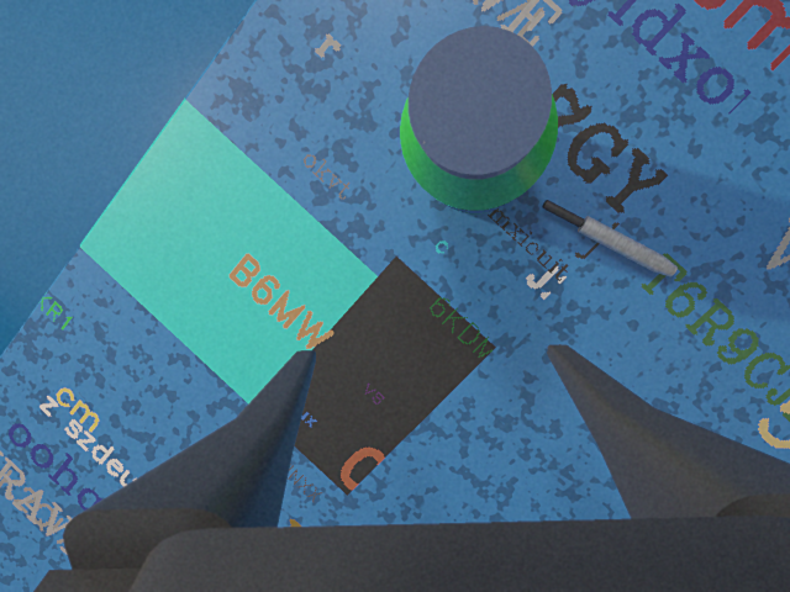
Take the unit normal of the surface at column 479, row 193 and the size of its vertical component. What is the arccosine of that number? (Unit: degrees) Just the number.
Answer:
69
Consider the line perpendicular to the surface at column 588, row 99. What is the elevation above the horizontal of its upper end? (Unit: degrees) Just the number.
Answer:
90
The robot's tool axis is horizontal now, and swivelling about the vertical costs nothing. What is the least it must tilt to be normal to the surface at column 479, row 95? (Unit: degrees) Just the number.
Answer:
90
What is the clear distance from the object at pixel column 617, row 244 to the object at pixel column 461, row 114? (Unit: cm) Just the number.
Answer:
1
